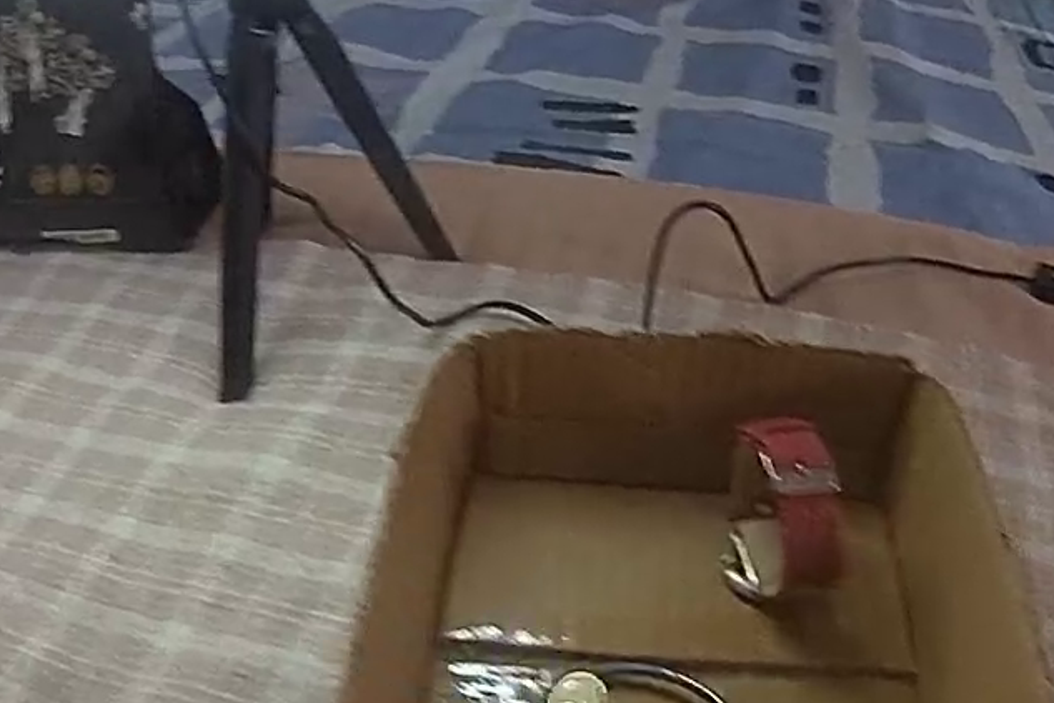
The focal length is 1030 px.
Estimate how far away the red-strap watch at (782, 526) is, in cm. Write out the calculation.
Actual size ~ 5.4 cm
Edge pixels: (782, 417), (782, 595)
Apparent size = 595 - 417 = 178 px
Distance from the camera = focal length * actual size / apparent size = 1030 * 5.4 / 178 = 31.2 cm
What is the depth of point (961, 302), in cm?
46.2
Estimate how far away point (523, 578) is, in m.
0.336
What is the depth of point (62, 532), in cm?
35.7
